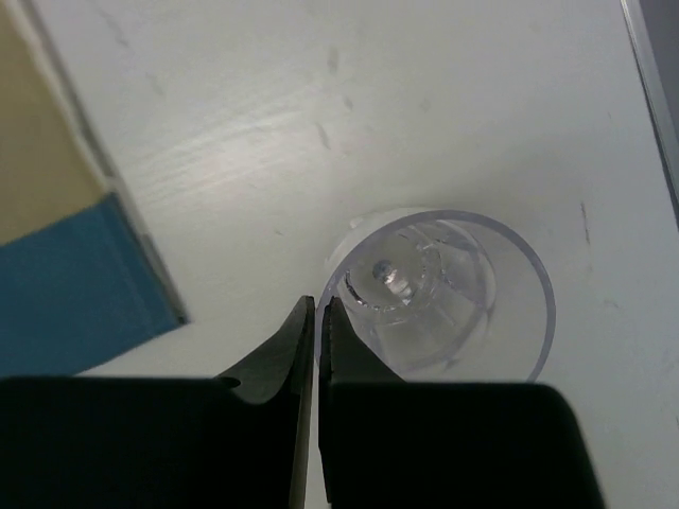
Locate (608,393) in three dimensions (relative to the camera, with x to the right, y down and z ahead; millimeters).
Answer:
(186, 92, 285)

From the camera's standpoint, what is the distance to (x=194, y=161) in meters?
0.253

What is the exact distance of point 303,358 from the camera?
3.67 inches

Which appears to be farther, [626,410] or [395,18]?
[626,410]

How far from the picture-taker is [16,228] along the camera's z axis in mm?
258

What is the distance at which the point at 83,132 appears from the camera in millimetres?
248

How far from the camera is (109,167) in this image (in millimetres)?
252

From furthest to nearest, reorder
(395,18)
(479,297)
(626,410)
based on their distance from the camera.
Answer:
(626,410), (479,297), (395,18)

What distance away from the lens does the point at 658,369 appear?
28.1 cm

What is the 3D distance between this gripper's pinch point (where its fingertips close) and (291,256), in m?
0.120

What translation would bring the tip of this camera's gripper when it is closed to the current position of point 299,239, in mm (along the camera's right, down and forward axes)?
(-19, -30, 114)

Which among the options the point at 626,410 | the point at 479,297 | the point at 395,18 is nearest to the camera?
the point at 395,18

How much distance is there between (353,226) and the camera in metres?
0.261

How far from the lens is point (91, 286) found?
0.869ft

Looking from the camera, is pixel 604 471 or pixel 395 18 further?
pixel 604 471

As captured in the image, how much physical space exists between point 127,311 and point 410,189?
197mm

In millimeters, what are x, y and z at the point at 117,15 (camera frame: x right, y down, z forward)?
(-128, -141, 236)

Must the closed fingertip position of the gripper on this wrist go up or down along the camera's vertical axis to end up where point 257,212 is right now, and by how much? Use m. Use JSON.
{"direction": "up", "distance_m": 0.047}

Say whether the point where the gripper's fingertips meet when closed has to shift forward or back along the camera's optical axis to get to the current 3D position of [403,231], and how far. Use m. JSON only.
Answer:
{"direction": "forward", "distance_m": 0.104}

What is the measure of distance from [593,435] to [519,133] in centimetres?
21.7

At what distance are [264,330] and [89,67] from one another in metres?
0.190

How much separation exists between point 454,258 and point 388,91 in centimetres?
10.8

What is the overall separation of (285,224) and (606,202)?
0.202 metres

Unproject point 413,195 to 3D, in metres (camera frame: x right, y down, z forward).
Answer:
(0.046, -0.041, 0.258)

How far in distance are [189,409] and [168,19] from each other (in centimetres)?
26.9

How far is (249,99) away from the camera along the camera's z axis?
0.247 m

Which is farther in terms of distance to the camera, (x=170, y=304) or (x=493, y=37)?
(x=170, y=304)
